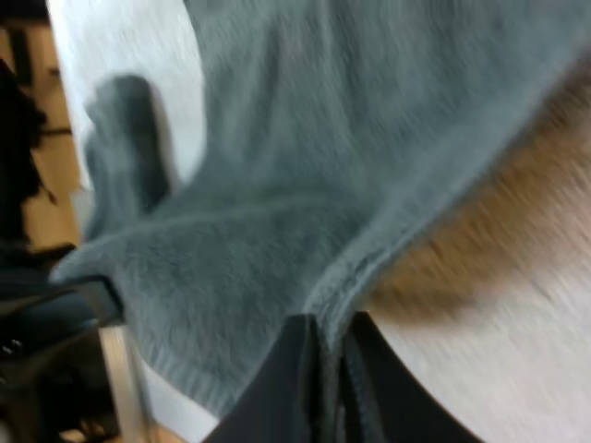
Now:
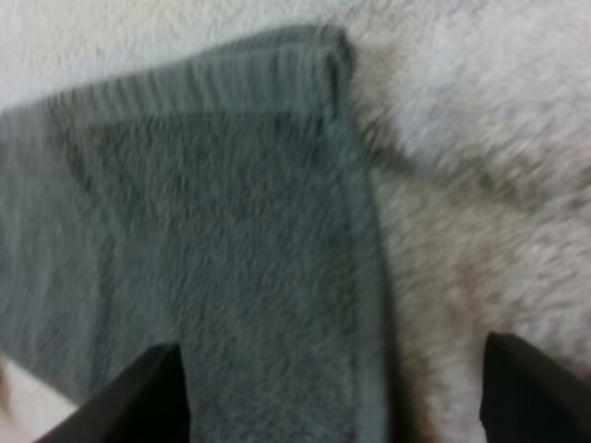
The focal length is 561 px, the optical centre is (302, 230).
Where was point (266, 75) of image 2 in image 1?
out of view
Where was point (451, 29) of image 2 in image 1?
out of view
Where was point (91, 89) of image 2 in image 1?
out of view
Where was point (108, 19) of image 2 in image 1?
out of view
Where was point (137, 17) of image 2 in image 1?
out of view
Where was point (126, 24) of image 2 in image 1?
out of view
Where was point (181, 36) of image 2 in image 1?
out of view
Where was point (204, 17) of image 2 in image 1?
out of view
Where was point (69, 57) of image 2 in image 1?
out of view
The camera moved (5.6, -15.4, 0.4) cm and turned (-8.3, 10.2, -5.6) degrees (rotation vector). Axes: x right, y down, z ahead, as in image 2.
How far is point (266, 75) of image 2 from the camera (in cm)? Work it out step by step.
Same point in image 1: out of view, so can't triangulate
Estimated depth ≈ 16.4 cm
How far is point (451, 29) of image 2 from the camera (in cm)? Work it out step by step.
Same point in image 1: out of view, so can't triangulate
Estimated depth ≈ 12.2 cm
